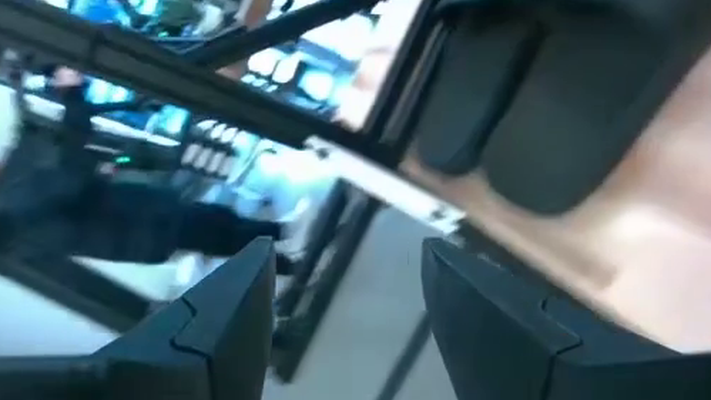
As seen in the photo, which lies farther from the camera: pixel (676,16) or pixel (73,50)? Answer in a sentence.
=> That's pixel (73,50).
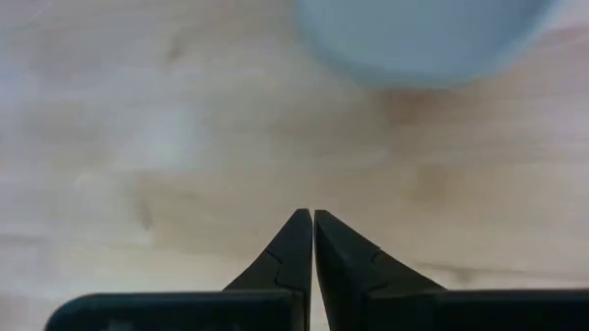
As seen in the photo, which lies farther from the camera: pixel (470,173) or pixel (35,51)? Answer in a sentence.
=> That's pixel (35,51).
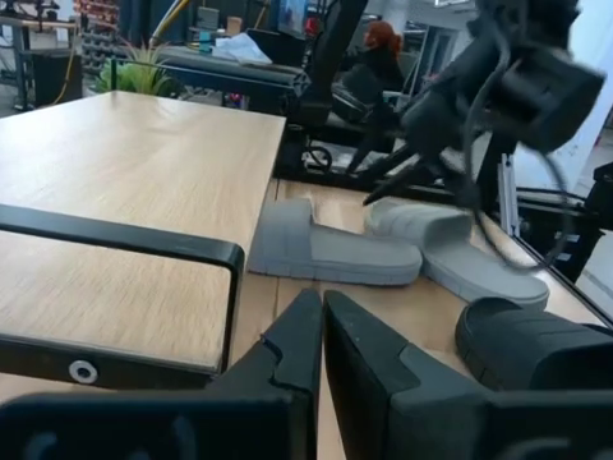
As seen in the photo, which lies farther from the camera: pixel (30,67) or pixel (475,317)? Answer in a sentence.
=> That's pixel (30,67).
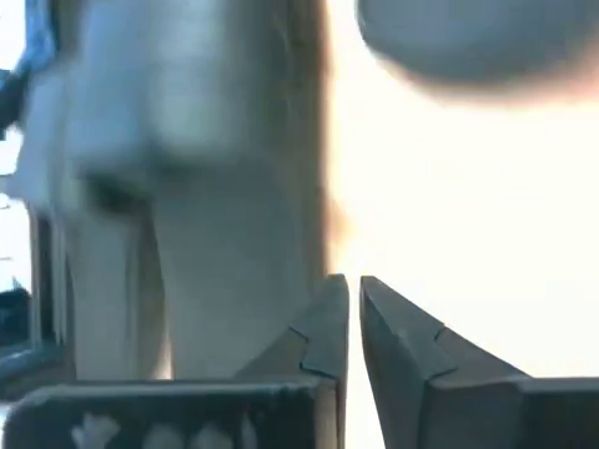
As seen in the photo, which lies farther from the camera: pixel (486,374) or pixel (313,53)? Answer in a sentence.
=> That's pixel (313,53).
